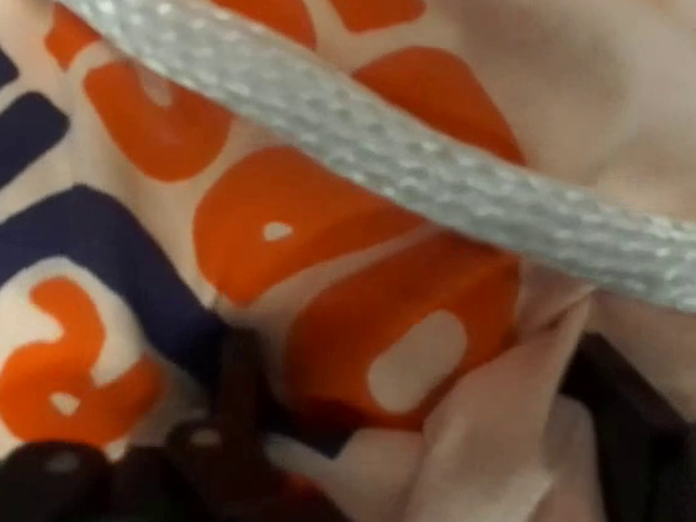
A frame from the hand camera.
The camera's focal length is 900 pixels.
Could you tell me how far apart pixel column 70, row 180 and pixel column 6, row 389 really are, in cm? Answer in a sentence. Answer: The vector from pixel column 70, row 180 to pixel column 6, row 389 has a length of 3.4 cm.
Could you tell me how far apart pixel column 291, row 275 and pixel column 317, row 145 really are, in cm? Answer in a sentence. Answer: The vector from pixel column 291, row 275 to pixel column 317, row 145 has a length of 2.0 cm.
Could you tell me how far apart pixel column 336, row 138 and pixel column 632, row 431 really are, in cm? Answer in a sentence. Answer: The vector from pixel column 336, row 138 to pixel column 632, row 431 has a length of 6.3 cm.
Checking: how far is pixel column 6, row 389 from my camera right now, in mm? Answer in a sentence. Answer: Pixel column 6, row 389 sits 135 mm from the camera.
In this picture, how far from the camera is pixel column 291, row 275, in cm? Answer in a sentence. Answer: Pixel column 291, row 275 is at a depth of 14.0 cm.
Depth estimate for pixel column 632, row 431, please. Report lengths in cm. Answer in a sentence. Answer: Pixel column 632, row 431 is at a depth of 14.2 cm.
